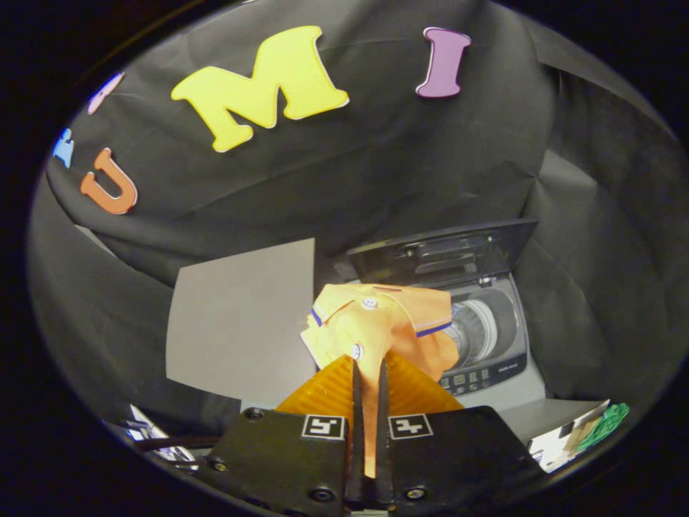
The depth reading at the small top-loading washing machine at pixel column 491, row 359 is 406 millimeters.
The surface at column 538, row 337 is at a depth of 724 millimeters.
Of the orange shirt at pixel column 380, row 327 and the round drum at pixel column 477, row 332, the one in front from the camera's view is the orange shirt.
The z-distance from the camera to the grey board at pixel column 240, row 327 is 325 millimeters.
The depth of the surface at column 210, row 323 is 338 millimeters.
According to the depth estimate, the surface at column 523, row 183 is 544 millimeters from the camera.
